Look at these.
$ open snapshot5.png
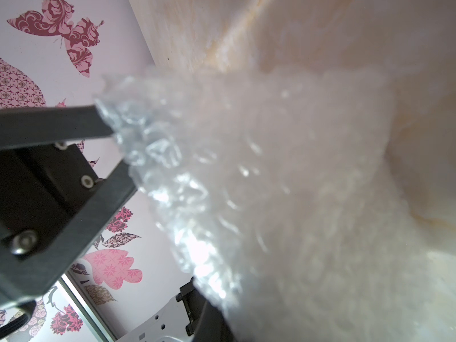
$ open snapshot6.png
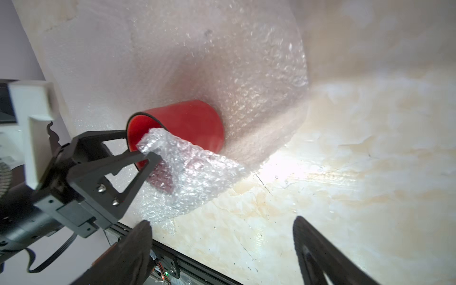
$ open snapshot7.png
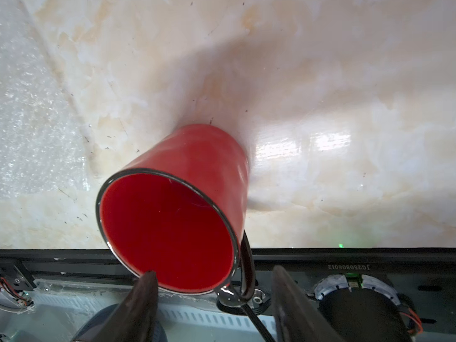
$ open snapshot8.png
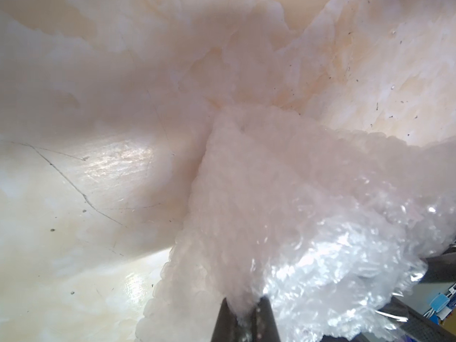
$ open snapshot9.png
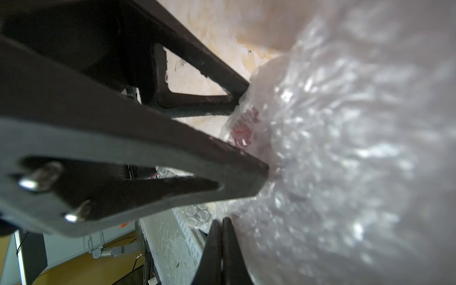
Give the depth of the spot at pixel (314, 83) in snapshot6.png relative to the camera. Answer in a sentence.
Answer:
From the lens, the spot at pixel (314, 83) in snapshot6.png is about 0.154 meters away.
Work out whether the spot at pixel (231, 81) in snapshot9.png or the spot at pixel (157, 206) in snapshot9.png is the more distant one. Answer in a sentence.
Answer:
When the spot at pixel (231, 81) in snapshot9.png and the spot at pixel (157, 206) in snapshot9.png are compared by camera distance, the farther is the spot at pixel (231, 81) in snapshot9.png.
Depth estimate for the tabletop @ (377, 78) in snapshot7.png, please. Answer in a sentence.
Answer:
The picture puts the tabletop @ (377, 78) in snapshot7.png at a depth of 0.144 meters.
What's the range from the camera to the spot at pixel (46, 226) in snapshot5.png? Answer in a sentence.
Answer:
Seen from the camera, the spot at pixel (46, 226) in snapshot5.png lies at a depth of 0.078 meters.
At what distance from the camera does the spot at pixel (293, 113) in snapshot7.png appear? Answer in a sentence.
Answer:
The distance between the lens and the spot at pixel (293, 113) in snapshot7.png is 0.163 meters.
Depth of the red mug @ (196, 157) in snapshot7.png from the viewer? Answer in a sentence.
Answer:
The distance from the camera to the red mug @ (196, 157) in snapshot7.png is 0.126 meters.
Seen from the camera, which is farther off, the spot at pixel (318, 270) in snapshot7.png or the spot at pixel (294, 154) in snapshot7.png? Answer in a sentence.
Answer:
Between the spot at pixel (318, 270) in snapshot7.png and the spot at pixel (294, 154) in snapshot7.png, the one lying at greater depth is the spot at pixel (318, 270) in snapshot7.png.
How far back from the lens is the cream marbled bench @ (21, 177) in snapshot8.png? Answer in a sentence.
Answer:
The depth at the cream marbled bench @ (21, 177) in snapshot8.png is 0.112 meters.
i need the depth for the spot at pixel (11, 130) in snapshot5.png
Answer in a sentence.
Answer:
Relative to the camera, the spot at pixel (11, 130) in snapshot5.png sits at a depth of 0.064 meters.
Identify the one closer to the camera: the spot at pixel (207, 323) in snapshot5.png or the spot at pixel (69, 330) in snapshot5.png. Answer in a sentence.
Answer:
Looking at the spot at pixel (207, 323) in snapshot5.png and the spot at pixel (69, 330) in snapshot5.png, the camera sits closer to the spot at pixel (207, 323) in snapshot5.png.
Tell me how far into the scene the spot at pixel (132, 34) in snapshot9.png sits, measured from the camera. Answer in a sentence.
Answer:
In camera coordinates, the spot at pixel (132, 34) in snapshot9.png has a depth of 0.083 meters.
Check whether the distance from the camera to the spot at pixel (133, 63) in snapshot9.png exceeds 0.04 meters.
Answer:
yes
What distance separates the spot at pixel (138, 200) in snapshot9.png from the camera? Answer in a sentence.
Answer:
The distance from the camera to the spot at pixel (138, 200) in snapshot9.png is 0.066 meters.
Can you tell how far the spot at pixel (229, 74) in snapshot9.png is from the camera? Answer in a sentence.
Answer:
The depth of the spot at pixel (229, 74) in snapshot9.png is 0.091 meters.
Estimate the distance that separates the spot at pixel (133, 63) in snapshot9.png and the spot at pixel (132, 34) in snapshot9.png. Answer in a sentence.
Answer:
The vector from the spot at pixel (133, 63) in snapshot9.png to the spot at pixel (132, 34) in snapshot9.png has a length of 0.015 meters.
